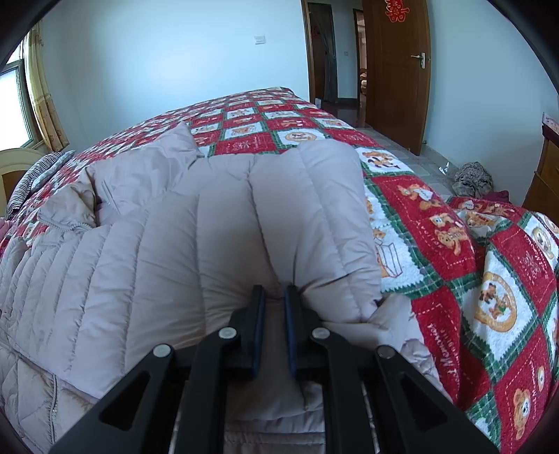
Of the spot at pixel (253, 279) and the spot at pixel (408, 82), the one with the larger depth is the spot at pixel (408, 82).
Depth-wise, of the spot at pixel (130, 107) and the spot at pixel (435, 302), the nearer is the spot at pixel (435, 302).
From the spot at pixel (378, 235) to the spot at pixel (408, 82) it is 214.3 centimetres.
The spot at pixel (378, 235) sits 16.1 centimetres from the camera.
The spot at pixel (257, 268) lies at roughly 11.3 centimetres from the camera.
